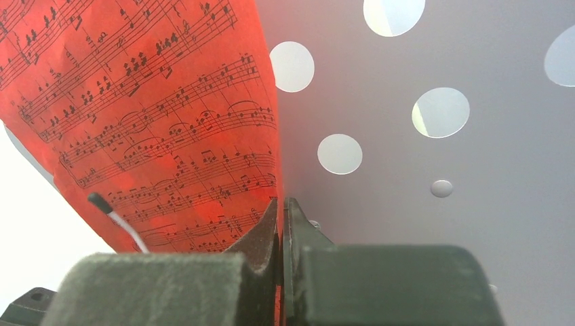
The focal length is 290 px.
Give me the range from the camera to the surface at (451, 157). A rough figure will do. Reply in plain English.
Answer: 12 cm, roughly.
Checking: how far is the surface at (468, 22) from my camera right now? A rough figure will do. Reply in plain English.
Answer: About 9 cm from the camera.
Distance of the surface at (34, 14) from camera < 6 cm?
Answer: nope
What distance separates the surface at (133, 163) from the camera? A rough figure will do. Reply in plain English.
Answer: Roughly 16 cm.
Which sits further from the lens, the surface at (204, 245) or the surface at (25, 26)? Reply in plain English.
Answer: I'd go with the surface at (204, 245).
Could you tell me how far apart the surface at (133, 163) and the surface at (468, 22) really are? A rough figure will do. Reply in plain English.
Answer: The distance is about 16 cm.
